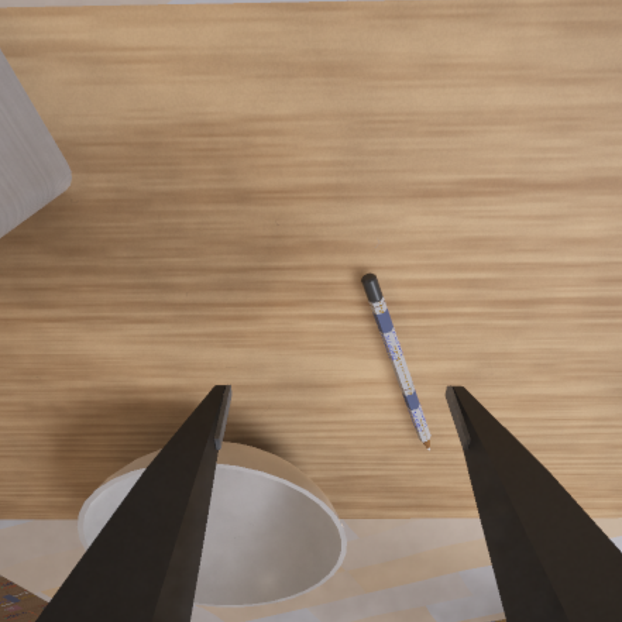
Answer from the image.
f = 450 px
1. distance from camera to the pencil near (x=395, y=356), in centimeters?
22.0 cm
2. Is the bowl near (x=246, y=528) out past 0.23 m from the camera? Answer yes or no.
yes
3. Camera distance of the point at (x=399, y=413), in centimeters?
25.3 cm
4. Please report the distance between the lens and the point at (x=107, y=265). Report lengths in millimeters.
200 mm
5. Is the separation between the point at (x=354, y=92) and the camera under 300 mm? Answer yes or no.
yes
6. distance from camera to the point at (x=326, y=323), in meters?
0.217 m
